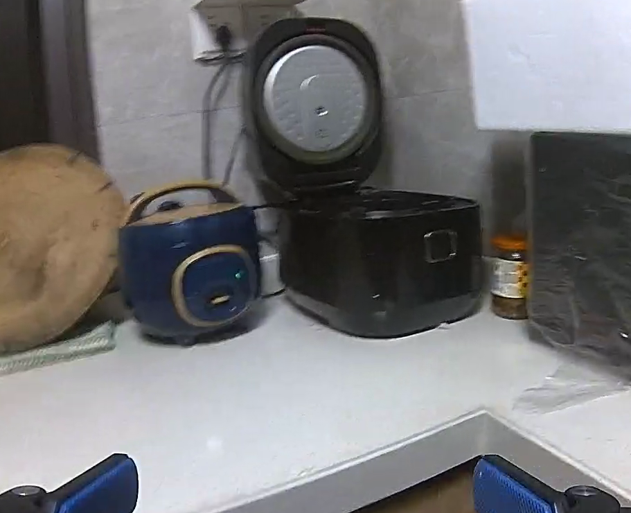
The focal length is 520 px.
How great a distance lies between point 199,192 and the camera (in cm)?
81.3

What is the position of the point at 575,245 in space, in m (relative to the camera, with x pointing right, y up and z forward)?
(0.284, 0.021, 0.513)

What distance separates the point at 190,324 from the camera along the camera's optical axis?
0.668 m

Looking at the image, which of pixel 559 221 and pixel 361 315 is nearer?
pixel 559 221

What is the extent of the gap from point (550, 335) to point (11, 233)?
784mm

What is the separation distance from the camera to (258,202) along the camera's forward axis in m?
0.934

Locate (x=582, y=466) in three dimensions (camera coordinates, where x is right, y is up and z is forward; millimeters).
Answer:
(225, -166, 359)

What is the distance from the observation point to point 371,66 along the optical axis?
2.921 ft

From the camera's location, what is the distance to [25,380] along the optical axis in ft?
2.081

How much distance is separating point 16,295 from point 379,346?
553mm

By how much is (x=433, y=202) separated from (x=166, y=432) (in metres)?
0.477

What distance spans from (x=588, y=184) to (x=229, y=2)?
62.2 cm

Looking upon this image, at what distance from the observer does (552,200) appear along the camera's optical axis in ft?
1.754

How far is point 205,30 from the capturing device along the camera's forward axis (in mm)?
832

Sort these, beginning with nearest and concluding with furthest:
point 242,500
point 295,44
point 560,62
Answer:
point 242,500
point 560,62
point 295,44

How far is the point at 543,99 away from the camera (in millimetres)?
488

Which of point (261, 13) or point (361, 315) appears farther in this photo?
point (261, 13)

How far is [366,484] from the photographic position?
16.39 inches

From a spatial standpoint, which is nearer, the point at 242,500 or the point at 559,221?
the point at 242,500

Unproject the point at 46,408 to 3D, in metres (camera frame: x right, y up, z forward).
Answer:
(-0.331, -0.177, 0.547)

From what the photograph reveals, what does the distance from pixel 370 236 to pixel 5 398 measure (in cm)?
52.7

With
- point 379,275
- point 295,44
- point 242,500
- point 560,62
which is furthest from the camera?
point 295,44

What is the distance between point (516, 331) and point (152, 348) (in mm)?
513
